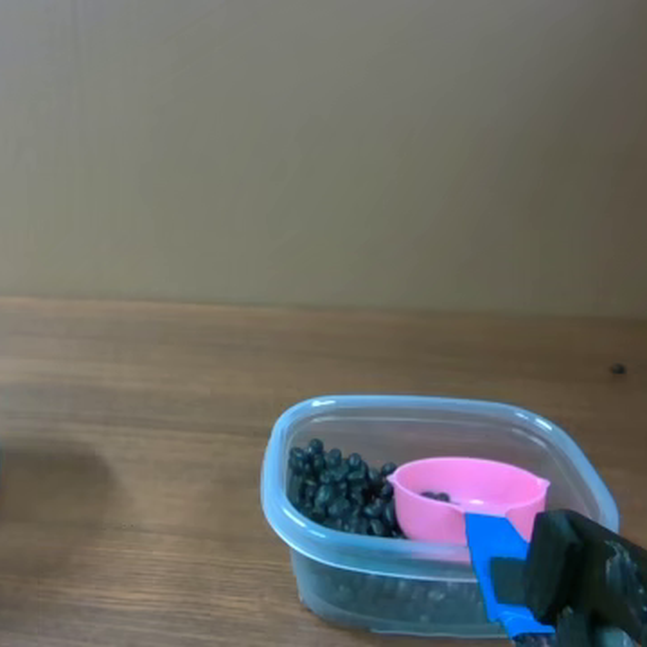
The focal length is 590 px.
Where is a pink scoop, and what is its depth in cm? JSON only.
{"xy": [493, 487], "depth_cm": 31.6}
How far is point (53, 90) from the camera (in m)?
0.564
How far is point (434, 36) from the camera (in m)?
0.522
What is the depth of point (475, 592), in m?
0.244
